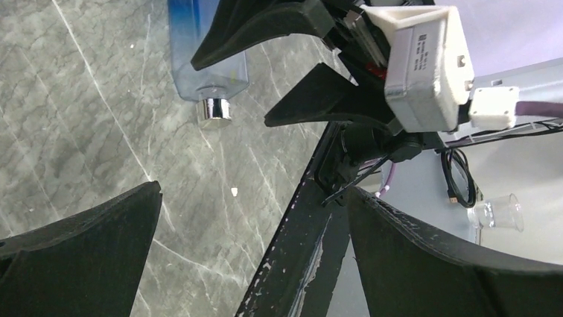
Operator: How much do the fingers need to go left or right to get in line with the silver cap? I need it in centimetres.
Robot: left 5
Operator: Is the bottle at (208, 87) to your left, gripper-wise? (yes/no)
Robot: Yes
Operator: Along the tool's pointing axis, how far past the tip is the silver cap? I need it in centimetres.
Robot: 15
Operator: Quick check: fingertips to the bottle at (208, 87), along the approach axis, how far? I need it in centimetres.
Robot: 17
